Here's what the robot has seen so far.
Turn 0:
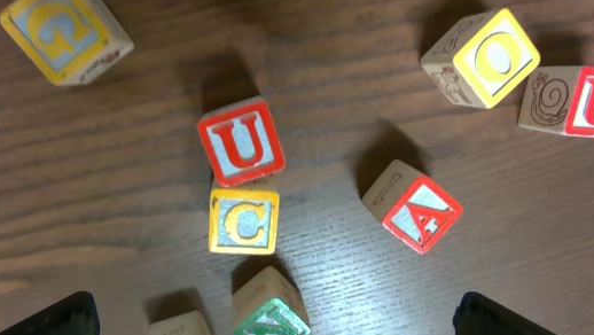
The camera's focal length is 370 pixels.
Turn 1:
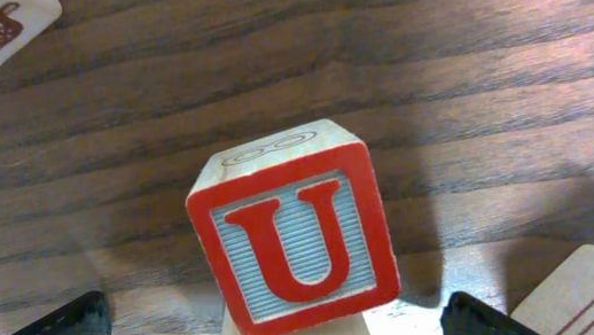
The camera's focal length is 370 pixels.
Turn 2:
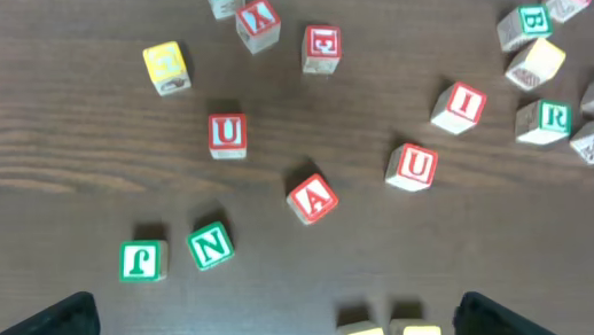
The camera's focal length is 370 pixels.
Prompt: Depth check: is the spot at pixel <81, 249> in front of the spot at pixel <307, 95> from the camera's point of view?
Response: yes

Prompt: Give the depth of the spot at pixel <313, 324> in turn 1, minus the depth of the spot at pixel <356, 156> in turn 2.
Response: -28.1 cm

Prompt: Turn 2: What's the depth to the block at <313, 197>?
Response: approx. 30.1 cm

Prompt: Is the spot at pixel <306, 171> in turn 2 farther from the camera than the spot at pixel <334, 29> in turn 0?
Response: yes

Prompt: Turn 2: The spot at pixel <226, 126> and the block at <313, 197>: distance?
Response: approx. 9.2 cm

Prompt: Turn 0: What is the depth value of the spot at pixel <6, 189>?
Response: approx. 17.2 cm

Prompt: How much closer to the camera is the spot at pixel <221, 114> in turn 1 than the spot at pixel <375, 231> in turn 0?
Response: 12.2 cm

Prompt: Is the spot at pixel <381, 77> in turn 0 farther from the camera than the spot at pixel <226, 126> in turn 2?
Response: no

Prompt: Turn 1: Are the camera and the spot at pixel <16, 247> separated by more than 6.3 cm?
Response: yes

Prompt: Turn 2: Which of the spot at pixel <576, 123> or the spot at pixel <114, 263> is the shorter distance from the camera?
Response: the spot at pixel <114, 263>

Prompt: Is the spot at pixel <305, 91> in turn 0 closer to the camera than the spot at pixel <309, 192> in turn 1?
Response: no

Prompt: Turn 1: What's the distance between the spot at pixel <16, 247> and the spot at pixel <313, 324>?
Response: approx. 7.7 cm

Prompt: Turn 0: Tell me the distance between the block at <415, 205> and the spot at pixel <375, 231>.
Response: approx. 4.0 cm

